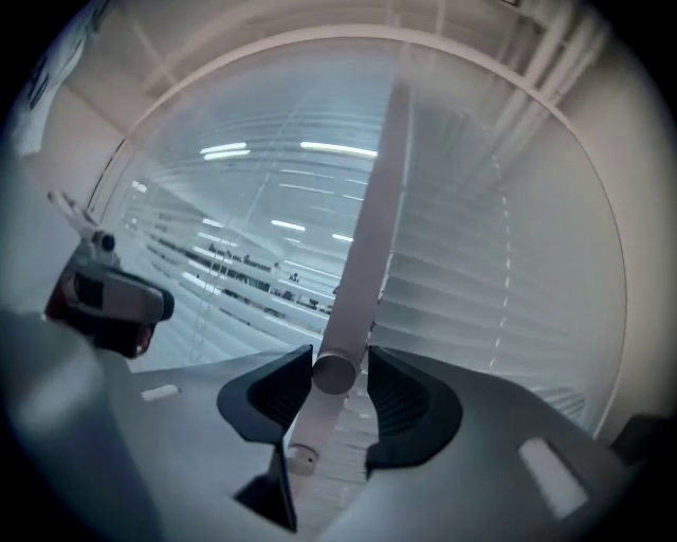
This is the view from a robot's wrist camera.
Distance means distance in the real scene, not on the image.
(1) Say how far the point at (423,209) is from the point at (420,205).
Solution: 0.005 m.
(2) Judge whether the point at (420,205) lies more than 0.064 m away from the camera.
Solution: Yes.
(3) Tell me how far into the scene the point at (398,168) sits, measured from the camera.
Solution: 0.121 m.
